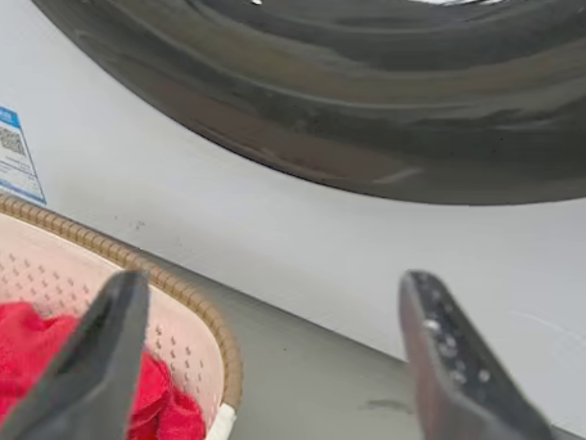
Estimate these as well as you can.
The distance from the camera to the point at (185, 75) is 35 cm.
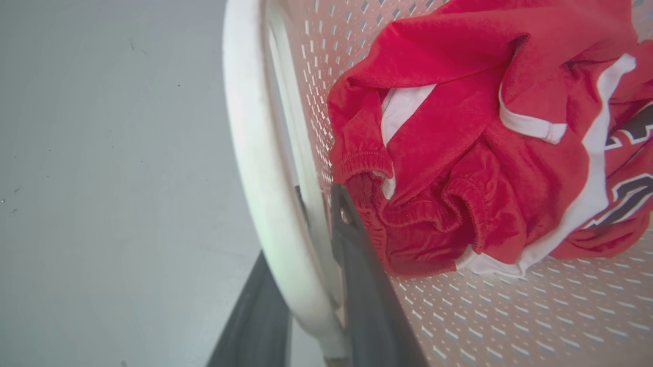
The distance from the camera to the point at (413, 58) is 18 cm.
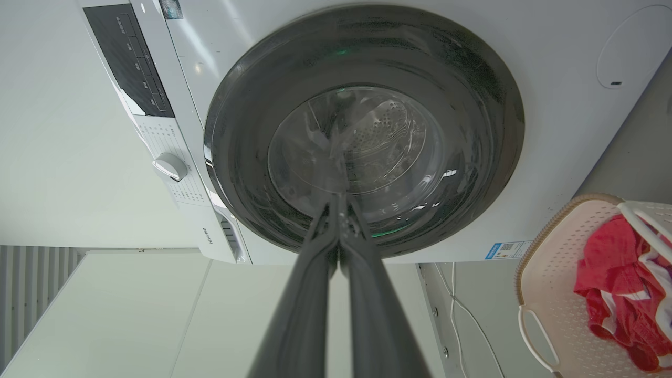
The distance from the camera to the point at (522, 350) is 69 cm.
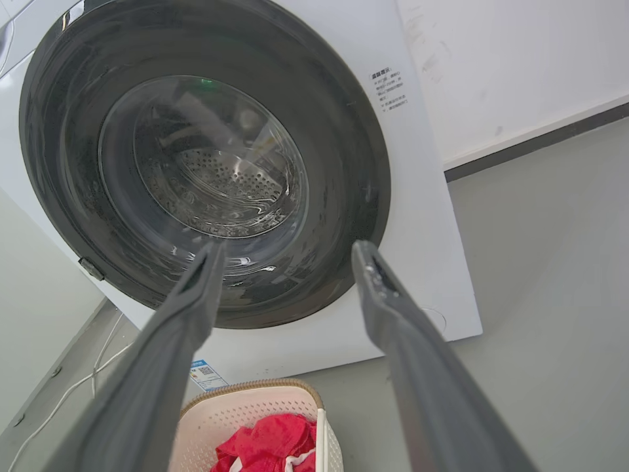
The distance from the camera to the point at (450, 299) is 56 cm.
